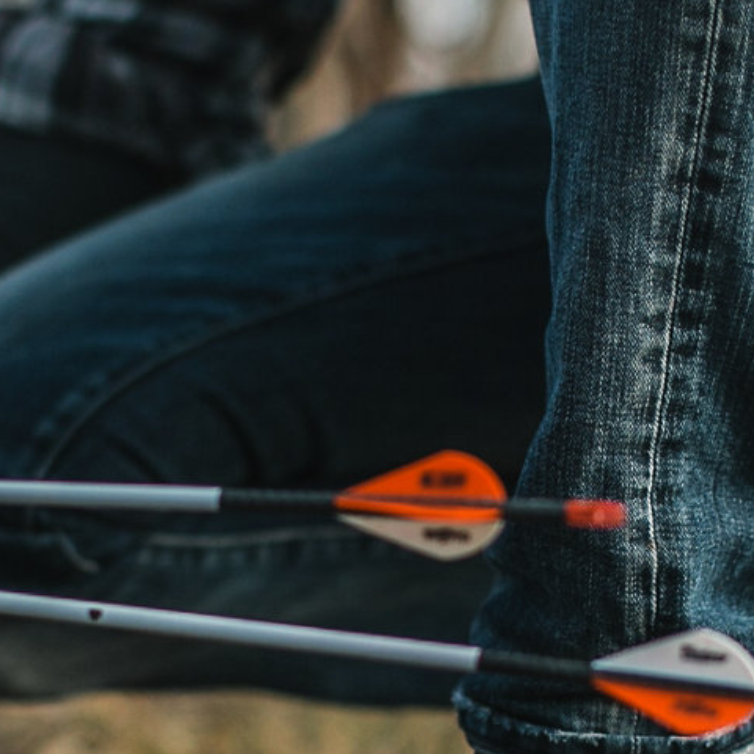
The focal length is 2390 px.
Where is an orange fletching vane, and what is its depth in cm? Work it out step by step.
Position in the image: (428, 486)
Edge pixels: (336, 498), (505, 484)
Size in the image = sqrt((505 - 336)^2 + (498 - 484)^2) = 170 px
Actual size ≈ 5.3 cm
Depth = focal length * actual size / size in the image = 2390 * 5.3 / 170 = 74.5 cm
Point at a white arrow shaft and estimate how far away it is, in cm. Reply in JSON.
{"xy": [236, 630], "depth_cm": 72.1}
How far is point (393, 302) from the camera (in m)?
1.015
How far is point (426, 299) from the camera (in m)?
1.015
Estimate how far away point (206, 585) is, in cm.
104.9
